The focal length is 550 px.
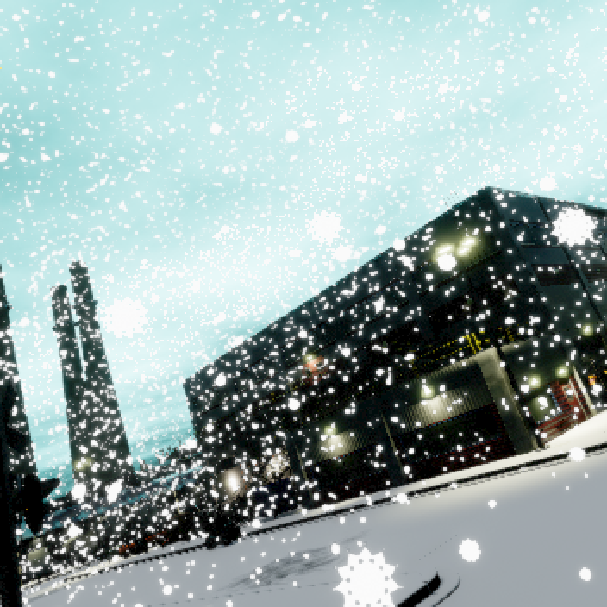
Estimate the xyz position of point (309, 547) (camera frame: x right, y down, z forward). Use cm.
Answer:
(32, 957, 2320)

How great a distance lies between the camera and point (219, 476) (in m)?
58.7

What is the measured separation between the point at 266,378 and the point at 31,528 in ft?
147

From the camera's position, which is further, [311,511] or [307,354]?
[307,354]

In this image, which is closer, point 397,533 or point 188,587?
point 397,533

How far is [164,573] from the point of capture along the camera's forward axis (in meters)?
33.2

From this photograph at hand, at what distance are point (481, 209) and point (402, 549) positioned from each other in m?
24.3

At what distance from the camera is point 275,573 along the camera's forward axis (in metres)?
20.2

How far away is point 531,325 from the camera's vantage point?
30634mm

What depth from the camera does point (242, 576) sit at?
72.4 feet

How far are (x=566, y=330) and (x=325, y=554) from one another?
2100 centimetres

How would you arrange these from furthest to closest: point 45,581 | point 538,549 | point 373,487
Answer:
point 45,581, point 373,487, point 538,549

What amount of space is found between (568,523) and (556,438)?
15372mm

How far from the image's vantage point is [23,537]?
3175 inches

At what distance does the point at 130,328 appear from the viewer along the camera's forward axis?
1964mm

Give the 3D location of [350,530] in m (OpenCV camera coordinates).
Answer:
(2.03, 9.15, 23.73)

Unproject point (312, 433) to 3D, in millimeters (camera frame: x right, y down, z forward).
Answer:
(724, 8145, 36556)

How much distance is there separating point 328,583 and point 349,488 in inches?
816

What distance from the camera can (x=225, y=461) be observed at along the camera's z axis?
5557 centimetres

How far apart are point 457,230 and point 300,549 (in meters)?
22.1

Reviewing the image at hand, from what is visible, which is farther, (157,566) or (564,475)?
(157,566)

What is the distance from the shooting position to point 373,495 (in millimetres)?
31182

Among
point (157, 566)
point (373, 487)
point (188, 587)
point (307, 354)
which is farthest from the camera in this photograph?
point (307, 354)
